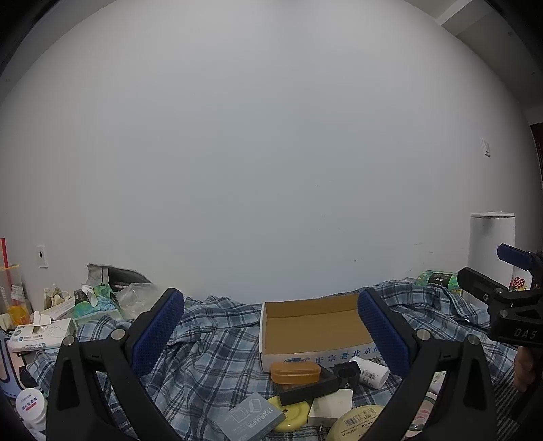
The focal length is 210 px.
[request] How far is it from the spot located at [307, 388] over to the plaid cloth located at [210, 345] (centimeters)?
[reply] 19.8
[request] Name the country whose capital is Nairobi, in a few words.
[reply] Kenya
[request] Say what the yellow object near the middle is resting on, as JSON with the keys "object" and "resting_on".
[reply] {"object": "yellow object", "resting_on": "cloth"}
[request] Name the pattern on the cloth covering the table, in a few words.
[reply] plaid, with pale crossing lines
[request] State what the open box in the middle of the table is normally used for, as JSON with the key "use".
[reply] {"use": "holding or storing things"}
